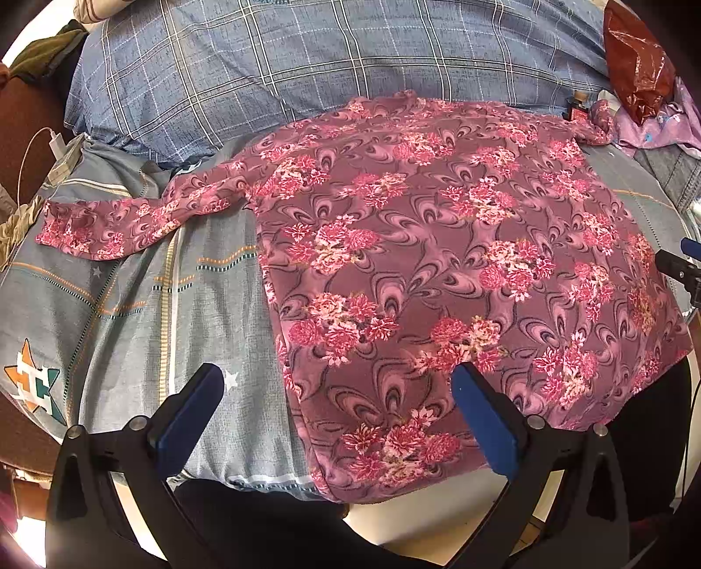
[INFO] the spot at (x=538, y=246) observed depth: 0.188 meters
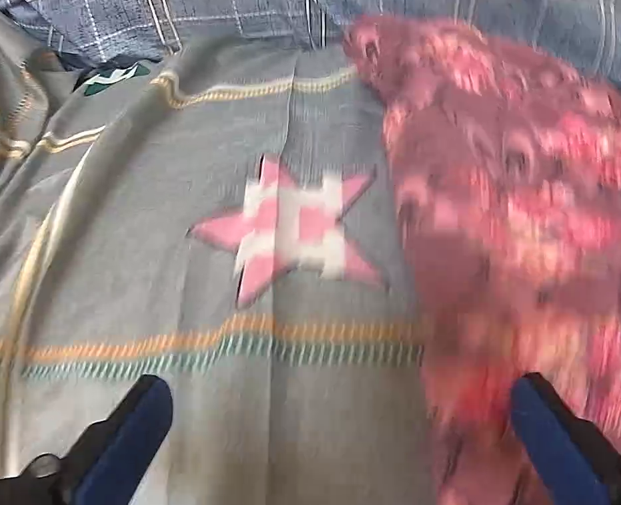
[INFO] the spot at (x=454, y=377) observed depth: 0.118 meters
